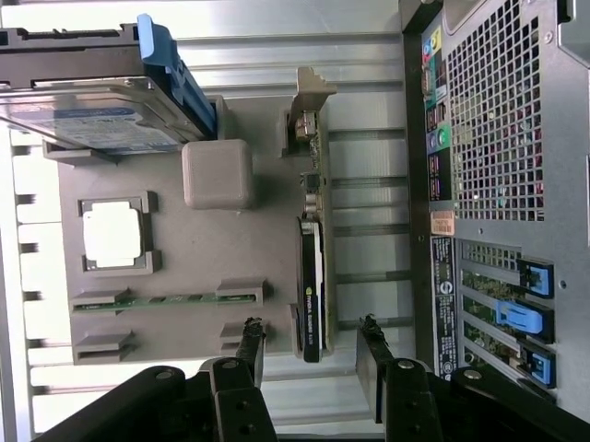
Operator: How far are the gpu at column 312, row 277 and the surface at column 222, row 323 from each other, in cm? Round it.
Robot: Looks like 11 cm.
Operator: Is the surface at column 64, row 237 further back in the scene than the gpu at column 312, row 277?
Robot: Yes.
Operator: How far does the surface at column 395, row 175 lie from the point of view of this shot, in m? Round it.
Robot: Somewhere near 0.30 m.
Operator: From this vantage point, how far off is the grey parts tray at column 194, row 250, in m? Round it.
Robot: I'd say 0.29 m.
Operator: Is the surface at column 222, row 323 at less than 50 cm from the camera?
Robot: Yes.
